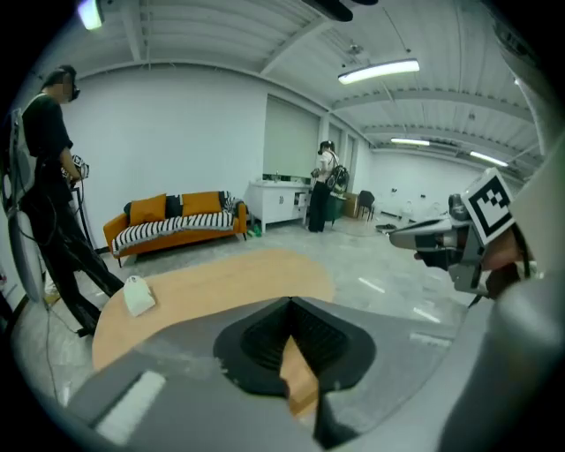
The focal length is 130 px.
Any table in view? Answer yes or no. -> Yes
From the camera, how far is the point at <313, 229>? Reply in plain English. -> The point at <313, 229> sits about 2.23 m away.
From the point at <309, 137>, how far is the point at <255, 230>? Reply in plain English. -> Around 2.45 m.
